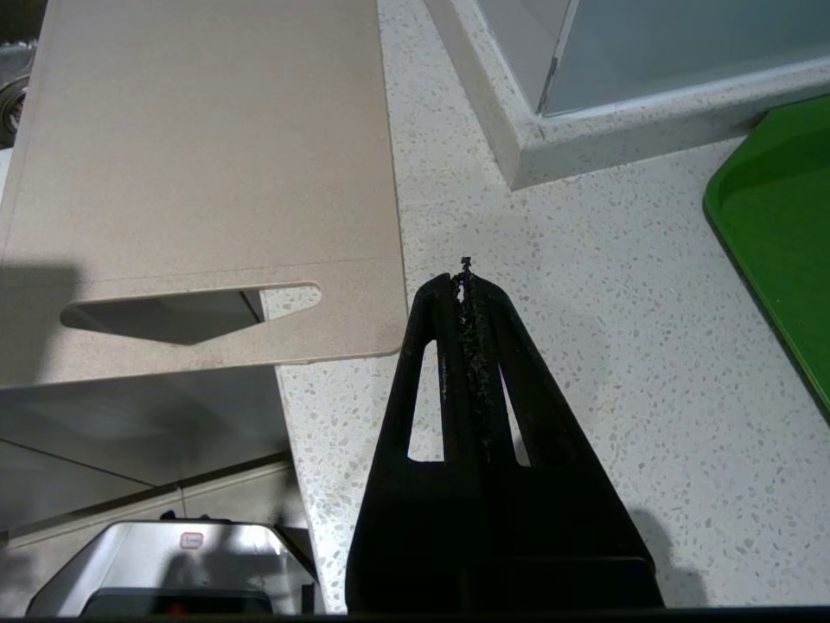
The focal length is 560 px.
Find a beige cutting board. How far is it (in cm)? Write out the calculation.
Pixel: (199, 183)
Edges: (5, 196), (390, 162)
Size in pixels = sqrt((390 - 5)^2 + (196 - 162)^2) = 386 px
Physical size ≈ 24.0 cm
Depth = focal length * physical size / size in pixels = 560 * 24.0 / 386 = 34.8 cm
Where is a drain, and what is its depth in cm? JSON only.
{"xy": [7, 102], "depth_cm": 64.3}
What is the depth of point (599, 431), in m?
0.30
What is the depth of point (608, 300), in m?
0.33
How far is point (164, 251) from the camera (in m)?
0.33
